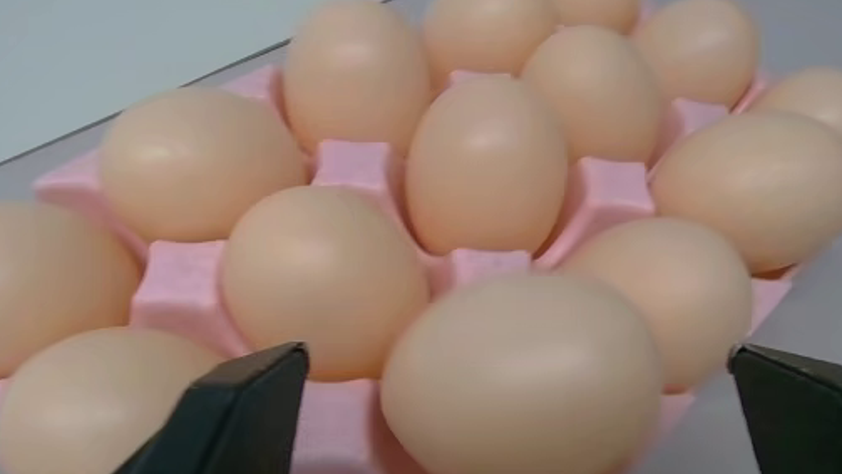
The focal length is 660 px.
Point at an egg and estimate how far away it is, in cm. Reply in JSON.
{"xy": [191, 154], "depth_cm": 13.5}
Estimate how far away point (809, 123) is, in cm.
15.8
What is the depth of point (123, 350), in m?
0.11
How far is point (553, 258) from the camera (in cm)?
15.7
